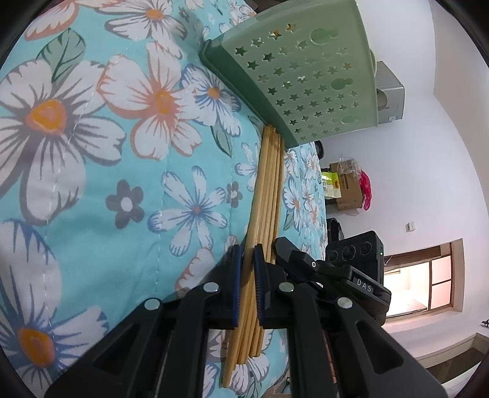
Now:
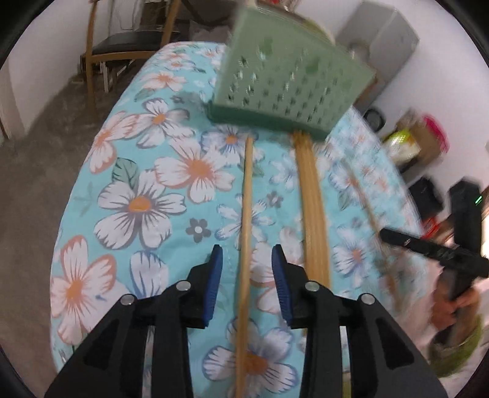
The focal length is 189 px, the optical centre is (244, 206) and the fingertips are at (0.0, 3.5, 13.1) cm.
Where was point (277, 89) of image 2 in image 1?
[291, 77]
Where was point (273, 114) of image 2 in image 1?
[265, 95]
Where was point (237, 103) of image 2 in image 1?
[243, 60]
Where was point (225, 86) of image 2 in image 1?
[249, 36]
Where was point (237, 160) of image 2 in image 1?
[213, 120]
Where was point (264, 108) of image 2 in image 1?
[262, 85]
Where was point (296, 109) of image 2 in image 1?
[289, 106]
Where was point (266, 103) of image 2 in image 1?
[268, 81]
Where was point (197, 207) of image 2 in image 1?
[137, 163]
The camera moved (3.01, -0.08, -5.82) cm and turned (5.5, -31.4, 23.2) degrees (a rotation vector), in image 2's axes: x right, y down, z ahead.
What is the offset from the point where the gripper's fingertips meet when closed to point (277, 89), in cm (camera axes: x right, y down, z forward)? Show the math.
In image 1: (291, 77)
Lens distortion: too large to triangulate
Depth ≈ 18.0 cm
Right of the camera ≈ 3.6 cm
Down from the camera ≈ -13.1 cm
Offset = (right, down, depth) − fingertips = (3.6, -13.1, 18.0) − (0.0, 3.5, 13.1) = (3.6, -16.6, 4.9) cm
Between the fingers? no
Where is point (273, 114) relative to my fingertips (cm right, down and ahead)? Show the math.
In image 1: (265, 95)
Lens distortion: too large to triangulate
Depth ≈ 21.1 cm
Right of the camera ≈ 3.5 cm
Down from the camera ≈ -11.3 cm
Offset = (right, down, depth) − fingertips = (3.5, -11.3, 21.1) − (0.0, 3.5, 13.1) = (3.5, -14.8, 8.0) cm
Between the fingers? no
